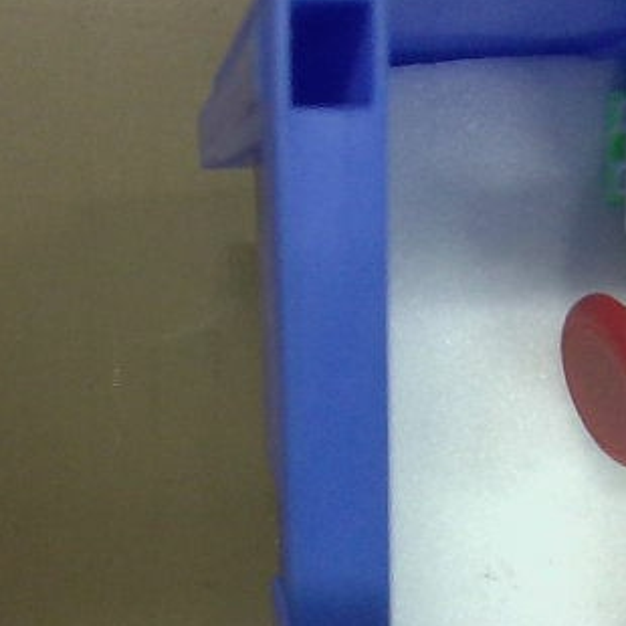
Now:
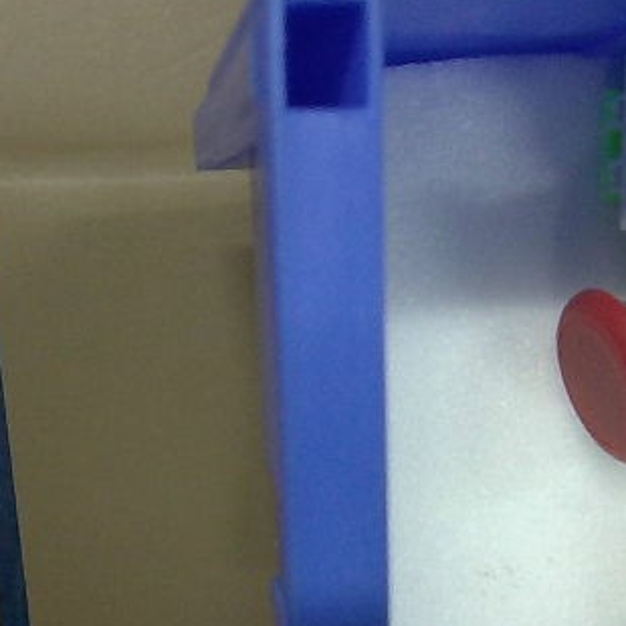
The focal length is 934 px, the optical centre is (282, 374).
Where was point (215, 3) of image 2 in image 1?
out of view
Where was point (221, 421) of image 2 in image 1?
out of view
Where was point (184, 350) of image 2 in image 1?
out of view
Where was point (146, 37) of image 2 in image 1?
out of view
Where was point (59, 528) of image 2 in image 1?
out of view
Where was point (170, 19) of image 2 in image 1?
out of view
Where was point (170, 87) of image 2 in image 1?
out of view
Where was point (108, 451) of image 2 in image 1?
out of view
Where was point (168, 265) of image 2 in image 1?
out of view
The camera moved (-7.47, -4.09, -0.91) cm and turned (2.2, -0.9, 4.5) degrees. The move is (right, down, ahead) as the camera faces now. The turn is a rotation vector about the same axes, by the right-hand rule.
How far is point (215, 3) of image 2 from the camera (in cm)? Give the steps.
Match in image 1: out of view, so can't triangulate
Depth ≈ 27.3 cm
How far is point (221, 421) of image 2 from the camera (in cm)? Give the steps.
Match in image 1: out of view, so can't triangulate
Depth ≈ 29.9 cm
